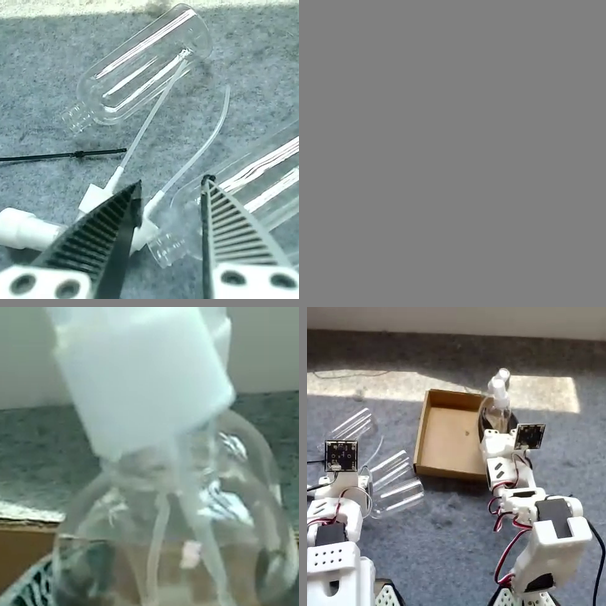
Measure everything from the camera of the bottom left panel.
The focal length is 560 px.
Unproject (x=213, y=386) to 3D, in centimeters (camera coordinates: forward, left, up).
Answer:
(9.4, -1.1, 1.2)

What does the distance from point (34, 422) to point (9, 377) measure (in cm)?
4.2

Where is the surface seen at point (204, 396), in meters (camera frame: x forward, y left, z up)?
(0.093, -0.009, 0.010)

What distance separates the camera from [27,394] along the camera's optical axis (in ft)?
1.326

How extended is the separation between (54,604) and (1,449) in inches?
10.46

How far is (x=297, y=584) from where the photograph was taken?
103 mm

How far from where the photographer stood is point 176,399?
92 millimetres

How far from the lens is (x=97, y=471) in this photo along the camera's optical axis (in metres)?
0.313

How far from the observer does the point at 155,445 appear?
0.308ft

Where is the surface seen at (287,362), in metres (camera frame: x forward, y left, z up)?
(0.345, -0.086, 0.059)

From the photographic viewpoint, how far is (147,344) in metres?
0.089

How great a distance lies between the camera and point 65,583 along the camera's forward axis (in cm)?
10.5

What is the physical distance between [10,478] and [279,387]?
0.567ft

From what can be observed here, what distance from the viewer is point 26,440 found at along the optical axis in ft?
1.191

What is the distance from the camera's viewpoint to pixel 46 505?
29.4cm
